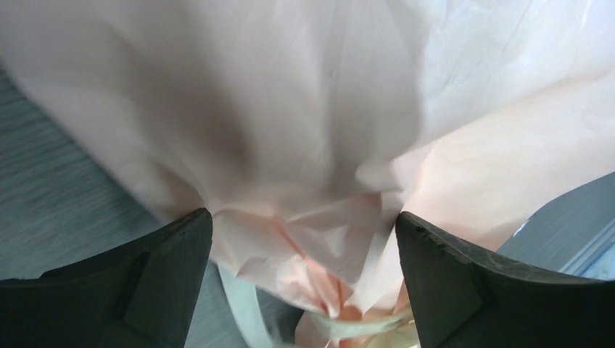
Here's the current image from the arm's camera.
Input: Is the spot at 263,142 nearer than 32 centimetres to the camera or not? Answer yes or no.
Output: Yes.
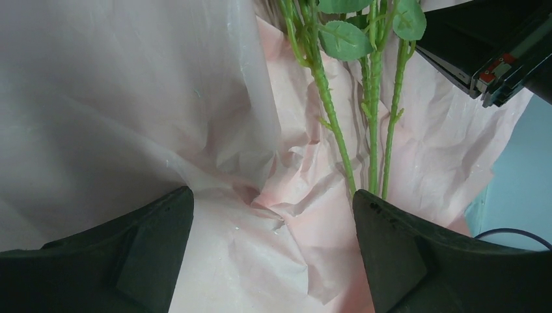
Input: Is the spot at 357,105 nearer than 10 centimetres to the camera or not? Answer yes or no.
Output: No.
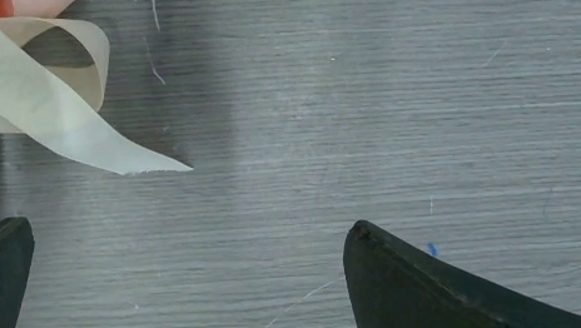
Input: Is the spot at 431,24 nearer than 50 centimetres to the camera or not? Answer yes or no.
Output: Yes.
